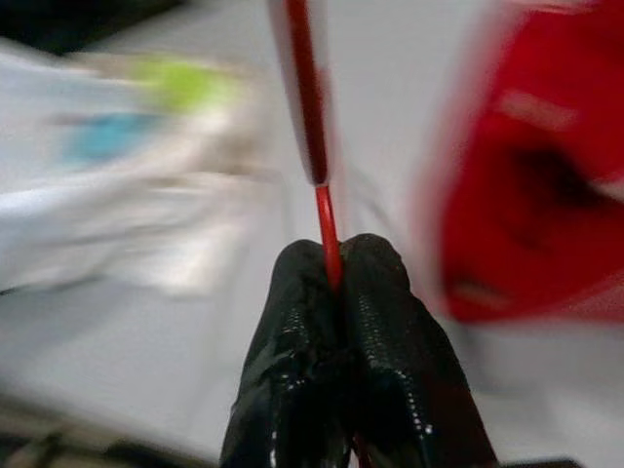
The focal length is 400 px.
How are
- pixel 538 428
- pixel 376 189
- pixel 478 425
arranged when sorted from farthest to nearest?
pixel 376 189 → pixel 538 428 → pixel 478 425

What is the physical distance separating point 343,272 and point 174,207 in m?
0.24

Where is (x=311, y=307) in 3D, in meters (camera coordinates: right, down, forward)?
(0.000, 0.013, 0.068)

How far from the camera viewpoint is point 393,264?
3.11 inches

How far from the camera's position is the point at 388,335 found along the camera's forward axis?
0.201 ft

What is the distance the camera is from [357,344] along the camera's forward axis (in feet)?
0.21

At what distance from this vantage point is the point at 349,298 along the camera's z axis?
7.1 centimetres

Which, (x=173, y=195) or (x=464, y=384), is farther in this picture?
(x=173, y=195)

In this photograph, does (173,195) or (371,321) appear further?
(173,195)

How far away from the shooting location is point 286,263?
8.0 centimetres

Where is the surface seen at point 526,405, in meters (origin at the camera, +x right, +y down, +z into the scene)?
(0.087, 0.070, 0.156)

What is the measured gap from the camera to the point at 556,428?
149 millimetres

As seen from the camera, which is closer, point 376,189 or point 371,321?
point 371,321

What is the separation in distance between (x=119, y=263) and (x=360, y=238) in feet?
0.85

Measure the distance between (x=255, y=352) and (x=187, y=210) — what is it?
0.786 ft

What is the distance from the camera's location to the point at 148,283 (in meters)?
0.28

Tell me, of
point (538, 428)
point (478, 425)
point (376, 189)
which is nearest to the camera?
point (478, 425)

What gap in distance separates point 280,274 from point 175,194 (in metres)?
0.23

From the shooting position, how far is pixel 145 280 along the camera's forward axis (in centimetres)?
27.8

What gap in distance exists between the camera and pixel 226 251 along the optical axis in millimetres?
269

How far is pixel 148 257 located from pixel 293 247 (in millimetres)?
233

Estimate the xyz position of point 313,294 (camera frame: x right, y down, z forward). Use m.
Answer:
(0.000, 0.012, 0.071)
